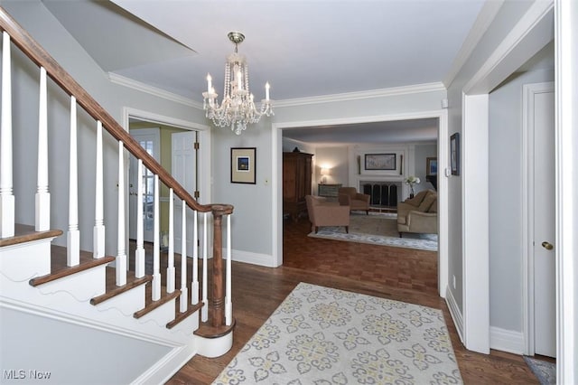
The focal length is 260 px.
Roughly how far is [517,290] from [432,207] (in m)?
3.65

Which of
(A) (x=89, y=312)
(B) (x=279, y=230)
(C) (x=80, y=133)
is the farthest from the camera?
(B) (x=279, y=230)

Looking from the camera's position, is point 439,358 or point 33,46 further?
point 439,358

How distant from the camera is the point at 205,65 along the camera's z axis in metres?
2.53

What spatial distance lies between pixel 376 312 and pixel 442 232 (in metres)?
1.16

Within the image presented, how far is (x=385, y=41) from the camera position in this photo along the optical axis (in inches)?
80.8

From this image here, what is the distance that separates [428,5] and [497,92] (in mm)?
945

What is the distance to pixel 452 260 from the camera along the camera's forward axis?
104 inches

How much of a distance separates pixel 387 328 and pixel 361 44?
2.41 metres

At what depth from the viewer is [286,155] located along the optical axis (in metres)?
7.28

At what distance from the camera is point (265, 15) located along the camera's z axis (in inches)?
67.5

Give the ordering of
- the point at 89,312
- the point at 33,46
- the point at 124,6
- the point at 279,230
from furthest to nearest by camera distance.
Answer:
1. the point at 279,230
2. the point at 124,6
3. the point at 89,312
4. the point at 33,46

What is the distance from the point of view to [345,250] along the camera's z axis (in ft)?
15.4

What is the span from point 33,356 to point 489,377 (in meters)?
2.57

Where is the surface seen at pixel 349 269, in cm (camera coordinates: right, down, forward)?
(85, 110, 377)

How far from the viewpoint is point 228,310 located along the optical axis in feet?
6.66

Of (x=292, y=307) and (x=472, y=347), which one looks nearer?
(x=472, y=347)

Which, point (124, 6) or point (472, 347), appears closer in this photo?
point (124, 6)

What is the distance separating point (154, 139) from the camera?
16.0ft

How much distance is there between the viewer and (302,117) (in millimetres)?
3631

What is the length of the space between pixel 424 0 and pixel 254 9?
1.02 m

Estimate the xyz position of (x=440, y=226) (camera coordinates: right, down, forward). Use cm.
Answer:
(169, 38, 296)

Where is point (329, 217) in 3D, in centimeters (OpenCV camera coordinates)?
(89, 55, 585)
